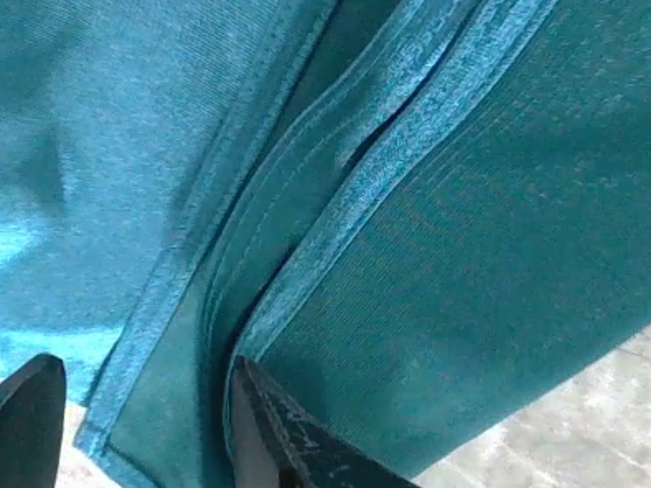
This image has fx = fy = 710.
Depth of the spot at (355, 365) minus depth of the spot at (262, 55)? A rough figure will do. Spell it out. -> Three centimetres.
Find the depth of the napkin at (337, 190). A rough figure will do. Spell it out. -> Fourteen centimetres.
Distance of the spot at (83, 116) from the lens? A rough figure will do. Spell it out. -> Fifteen centimetres.
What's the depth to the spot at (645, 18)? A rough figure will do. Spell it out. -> Twelve centimetres.
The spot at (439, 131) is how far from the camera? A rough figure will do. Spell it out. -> Thirteen centimetres.
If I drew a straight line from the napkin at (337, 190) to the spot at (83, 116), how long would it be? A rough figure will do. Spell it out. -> Six centimetres.
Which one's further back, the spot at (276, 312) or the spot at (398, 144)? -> The spot at (276, 312).
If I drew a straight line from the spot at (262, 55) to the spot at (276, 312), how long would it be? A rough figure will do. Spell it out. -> Six centimetres.
